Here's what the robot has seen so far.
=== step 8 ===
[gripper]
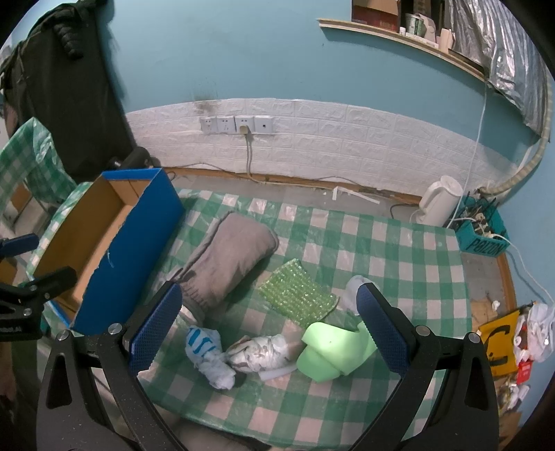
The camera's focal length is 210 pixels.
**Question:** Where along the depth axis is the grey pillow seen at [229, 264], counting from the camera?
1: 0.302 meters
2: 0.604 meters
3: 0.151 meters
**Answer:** 1

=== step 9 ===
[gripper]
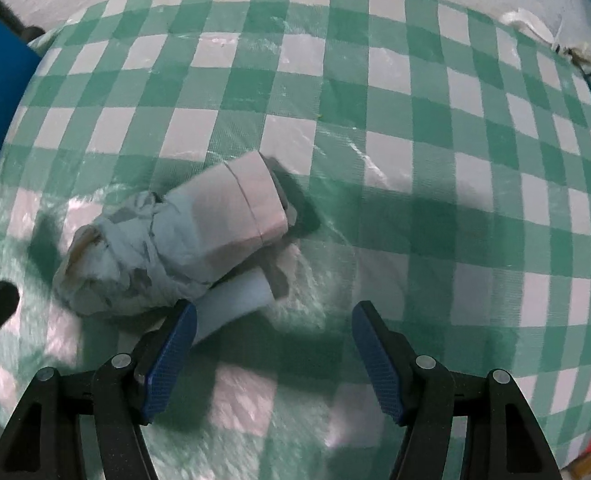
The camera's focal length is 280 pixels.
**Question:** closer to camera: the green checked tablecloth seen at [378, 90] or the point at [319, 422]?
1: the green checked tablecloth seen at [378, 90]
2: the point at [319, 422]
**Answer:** 2

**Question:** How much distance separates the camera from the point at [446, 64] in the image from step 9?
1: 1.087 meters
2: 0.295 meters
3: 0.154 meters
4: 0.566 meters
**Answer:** 3

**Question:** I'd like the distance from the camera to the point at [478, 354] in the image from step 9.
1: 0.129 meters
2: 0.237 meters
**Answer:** 1

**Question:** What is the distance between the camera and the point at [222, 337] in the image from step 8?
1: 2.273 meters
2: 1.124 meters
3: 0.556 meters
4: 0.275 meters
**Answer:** 4

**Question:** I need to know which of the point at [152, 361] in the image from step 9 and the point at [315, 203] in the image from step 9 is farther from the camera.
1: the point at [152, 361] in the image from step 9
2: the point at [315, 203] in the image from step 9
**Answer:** 2

